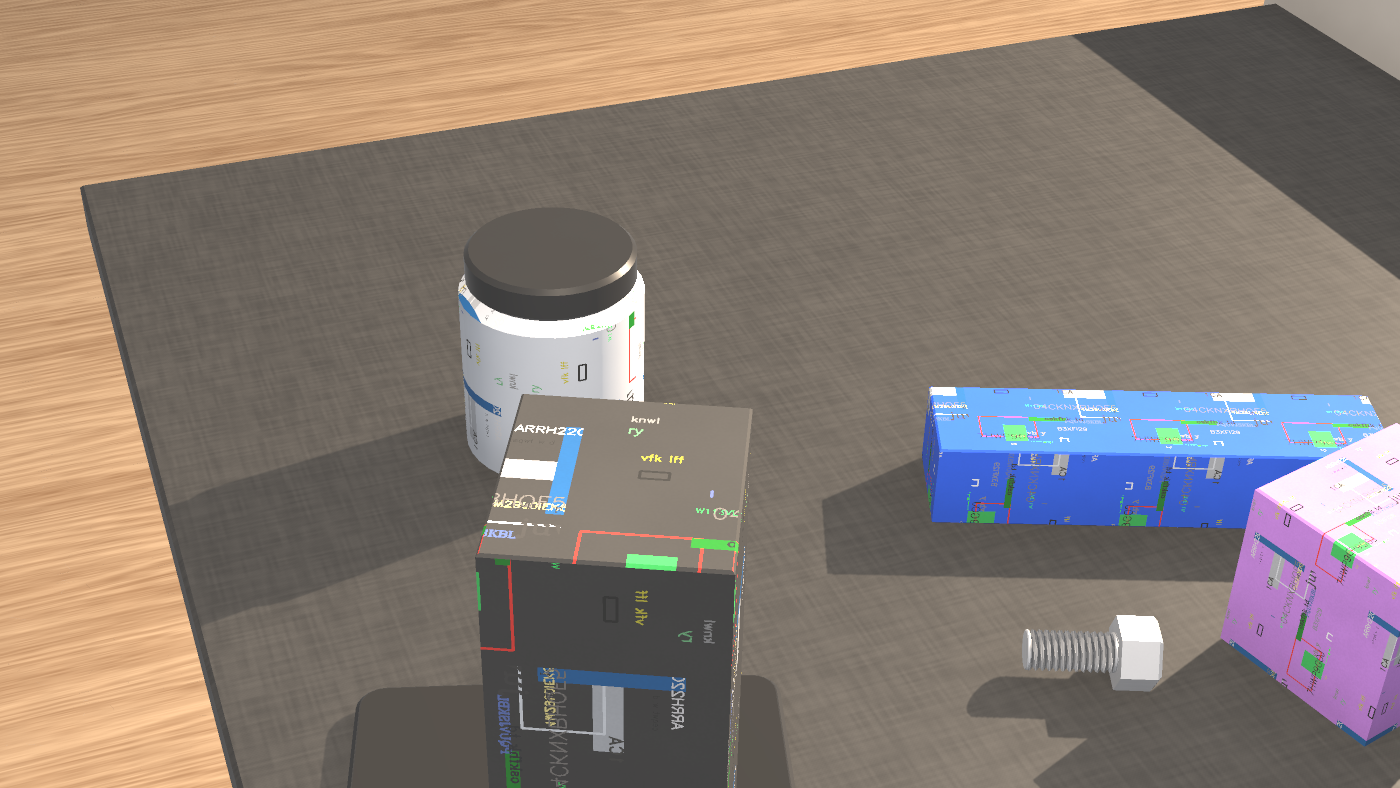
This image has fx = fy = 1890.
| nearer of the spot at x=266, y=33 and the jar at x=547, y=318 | The jar at x=547, y=318 |
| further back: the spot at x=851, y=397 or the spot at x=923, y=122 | The spot at x=923, y=122 |
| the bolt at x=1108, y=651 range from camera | 709 mm |
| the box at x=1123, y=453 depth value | 777 mm |
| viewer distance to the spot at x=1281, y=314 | 943 mm |
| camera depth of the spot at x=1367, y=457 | 716 mm |
